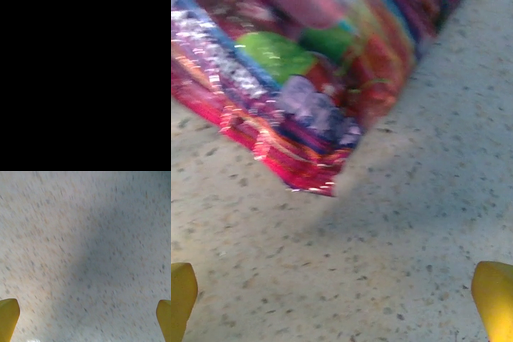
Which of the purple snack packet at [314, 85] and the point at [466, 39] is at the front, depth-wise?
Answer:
the purple snack packet at [314, 85]
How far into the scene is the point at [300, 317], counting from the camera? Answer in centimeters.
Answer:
11.1 cm
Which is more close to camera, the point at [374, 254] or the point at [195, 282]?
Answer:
the point at [195, 282]
